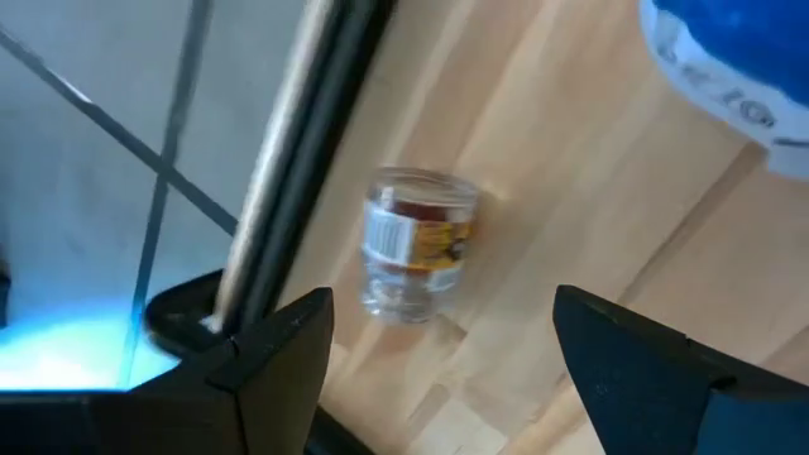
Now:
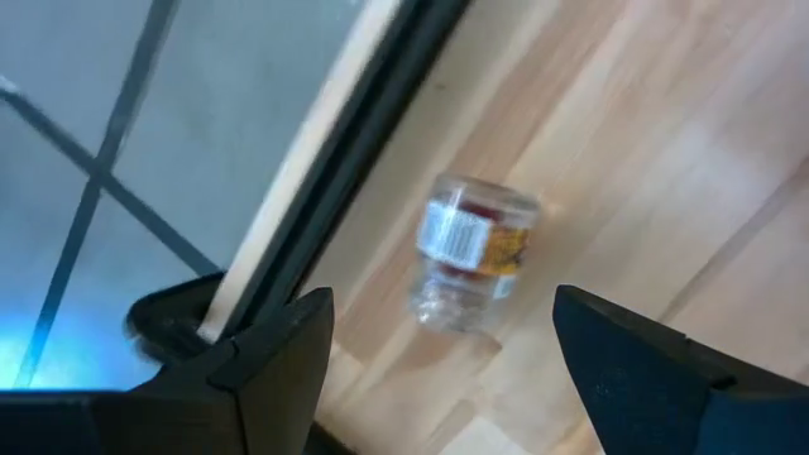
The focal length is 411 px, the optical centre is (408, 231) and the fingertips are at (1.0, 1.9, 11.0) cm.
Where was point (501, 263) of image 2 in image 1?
[432, 258]
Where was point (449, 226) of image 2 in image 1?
[381, 227]
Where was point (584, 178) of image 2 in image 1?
[525, 169]
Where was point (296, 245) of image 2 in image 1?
[270, 247]
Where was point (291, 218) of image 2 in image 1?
[263, 220]
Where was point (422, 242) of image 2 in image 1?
[364, 242]
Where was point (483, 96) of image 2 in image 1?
[423, 87]
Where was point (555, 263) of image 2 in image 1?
[509, 250]
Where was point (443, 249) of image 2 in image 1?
[378, 249]
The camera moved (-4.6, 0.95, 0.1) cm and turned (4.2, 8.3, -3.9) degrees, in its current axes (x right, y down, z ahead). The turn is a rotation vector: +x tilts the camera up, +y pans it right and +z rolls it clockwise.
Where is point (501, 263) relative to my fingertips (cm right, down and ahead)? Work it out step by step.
Match in image 1: (432, 258)
Lens distortion: small
Without the rotation = (432, 258) rotated by (-4.2, -8.3, 3.9) degrees = (369, 288)
Parallax in x = 369 - 501 = -132 px
Pixels from centre = 369 - 408 = -39 px
Depth = (focal length × move right - pixels from centre × move ahead) / parallax = (411 × (-4.6) - (-39) × 0.1) / (-132) = (-1890.6 - (-3.9)) / (-132) = -1886.7 / (-132) = 14.3 cm
Right of the camera = (x - centre x) × depth / focal length = (501 - 408) × 14.3 / 411 = 3.2 cm
Down from the camera = (y - centre y) × depth / focal length = (263 - 231) × 14.3 / 411 = 1.1 cm
From the fingertips = (right, down, depth) - fingertips = (3.2, 1.1, 14.3) - (1.0, 1.9, 11.0) = (2.2, -0.8, 3.3) cm
If I closed now, would that point be between the fingertips? no
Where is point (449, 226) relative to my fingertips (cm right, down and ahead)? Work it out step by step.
Match in image 1: (381, 227)
Lens distortion: small
Without the rotation = (381, 227) rotated by (-4.2, -8.3, 3.9) degrees = (319, 253)
Parallax in x = 319 - 449 = -130 px
Pixels from centre = 319 - 408 = -89 px
Depth = (focal length × move right - pixels from centre × move ahead) / parallax = (411 × (-4.6) - (-89) × 0.1) / (-130) = (-1890.6 - (-8.9)) / (-130) = -1881.7 / (-130) = 14.5 cm
Right of the camera = (x - centre x) × depth / focal length = (449 - 408) × 14.5 / 411 = 1.4 cm
Down from the camera = (y - centre y) × depth / focal length = (226 - 231) × 14.5 / 411 = -0.2 cm
From the fingertips = (right, down, depth) - fingertips = (1.4, -0.2, 14.5) - (1.0, 1.9, 11.0) = (0.4, -2.1, 3.5) cm
If I closed now, would that point be between the fingertips? no
